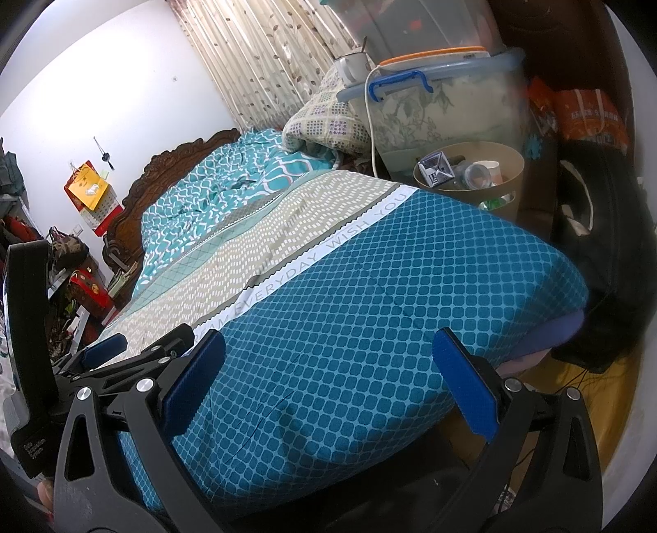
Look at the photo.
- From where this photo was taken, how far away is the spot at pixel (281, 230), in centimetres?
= 48.5
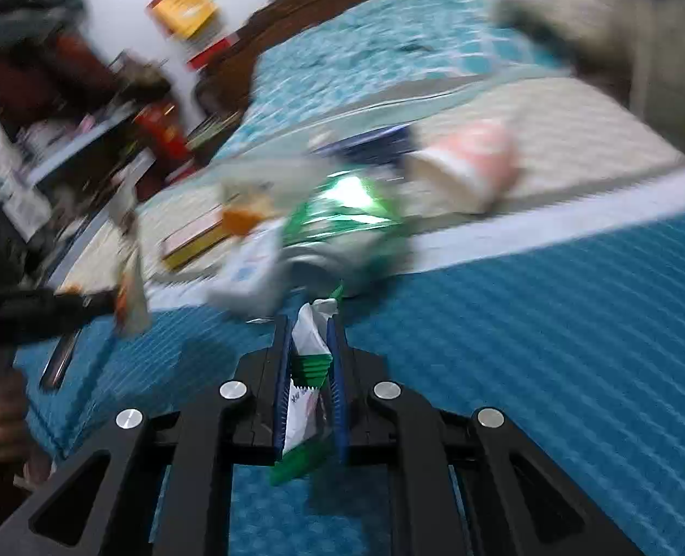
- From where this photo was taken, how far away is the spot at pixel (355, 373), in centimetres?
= 10.2
